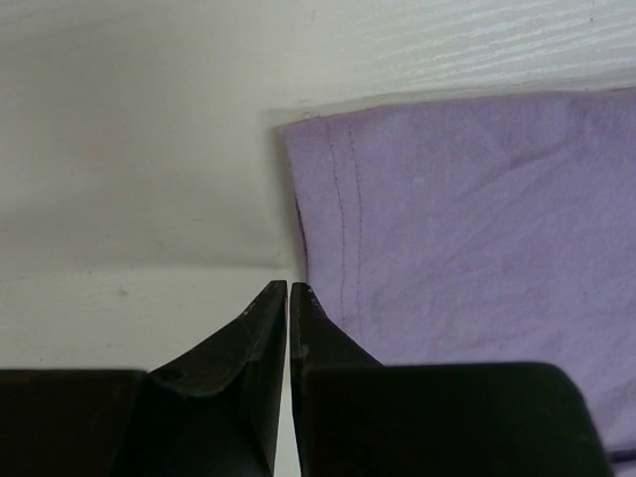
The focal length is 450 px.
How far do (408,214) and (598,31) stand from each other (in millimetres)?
74

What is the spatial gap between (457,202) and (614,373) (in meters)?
0.113

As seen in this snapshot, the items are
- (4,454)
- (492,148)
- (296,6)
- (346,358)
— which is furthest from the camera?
(492,148)

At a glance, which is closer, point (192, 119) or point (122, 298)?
point (192, 119)

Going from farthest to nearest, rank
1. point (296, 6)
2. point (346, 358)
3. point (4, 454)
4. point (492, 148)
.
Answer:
point (492, 148), point (296, 6), point (346, 358), point (4, 454)

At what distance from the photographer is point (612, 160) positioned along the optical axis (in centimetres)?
14.6

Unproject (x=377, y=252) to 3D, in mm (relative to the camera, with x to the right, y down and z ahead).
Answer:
(21, 5, 161)

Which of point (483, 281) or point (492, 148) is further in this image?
point (483, 281)

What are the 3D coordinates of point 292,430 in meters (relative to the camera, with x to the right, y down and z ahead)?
(-0.012, 0.089, 0.206)

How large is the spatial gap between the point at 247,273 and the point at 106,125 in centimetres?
6.8

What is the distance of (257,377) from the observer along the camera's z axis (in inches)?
3.52

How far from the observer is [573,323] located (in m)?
0.179

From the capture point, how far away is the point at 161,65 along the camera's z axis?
128 mm

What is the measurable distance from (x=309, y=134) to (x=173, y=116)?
1.65 inches

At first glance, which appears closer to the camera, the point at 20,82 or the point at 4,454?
the point at 4,454

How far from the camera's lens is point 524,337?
0.182 meters

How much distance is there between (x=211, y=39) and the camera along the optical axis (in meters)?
0.126

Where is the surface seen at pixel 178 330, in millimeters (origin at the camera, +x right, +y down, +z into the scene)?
(-55, 36, 176)

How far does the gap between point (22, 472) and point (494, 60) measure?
14.2 centimetres

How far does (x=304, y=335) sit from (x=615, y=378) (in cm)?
16.8

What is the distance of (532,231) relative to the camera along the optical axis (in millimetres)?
159

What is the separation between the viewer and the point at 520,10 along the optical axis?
12.6 centimetres

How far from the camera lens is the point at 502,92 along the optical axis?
0.137 metres
